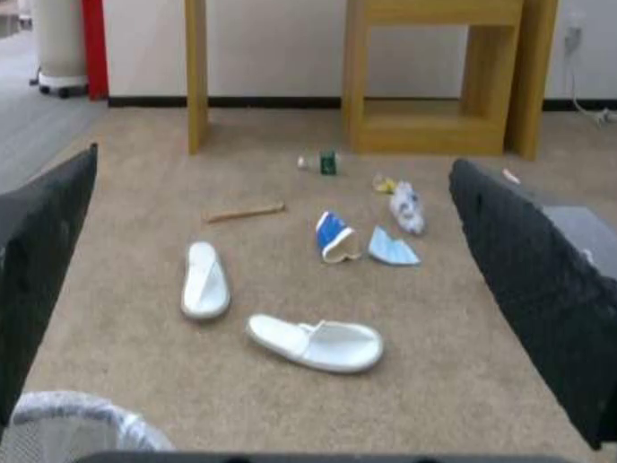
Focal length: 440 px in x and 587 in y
[INFO] the white slipper at column 333, row 346 span: 23.5 cm.
